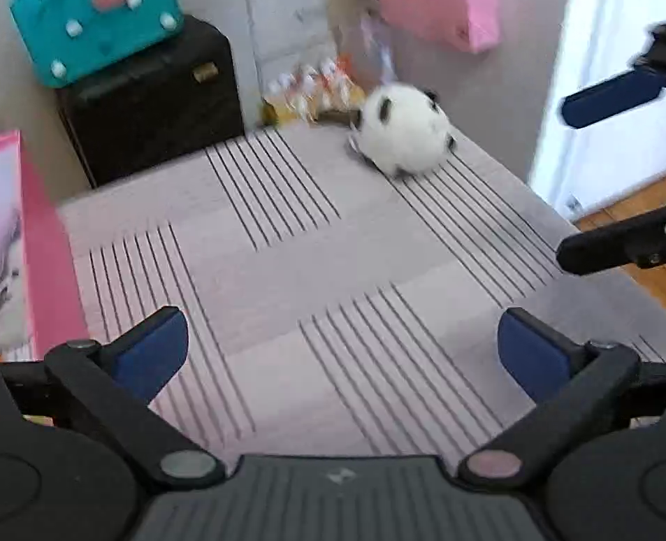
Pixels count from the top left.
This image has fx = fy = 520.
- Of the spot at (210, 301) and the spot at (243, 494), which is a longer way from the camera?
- The spot at (210, 301)
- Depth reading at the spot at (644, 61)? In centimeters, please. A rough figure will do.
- 19 centimeters
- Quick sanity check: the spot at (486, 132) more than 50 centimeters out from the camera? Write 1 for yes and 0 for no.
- 1
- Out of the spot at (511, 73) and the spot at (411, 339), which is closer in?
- The spot at (411, 339)
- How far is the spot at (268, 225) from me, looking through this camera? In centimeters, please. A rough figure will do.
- 39 centimeters
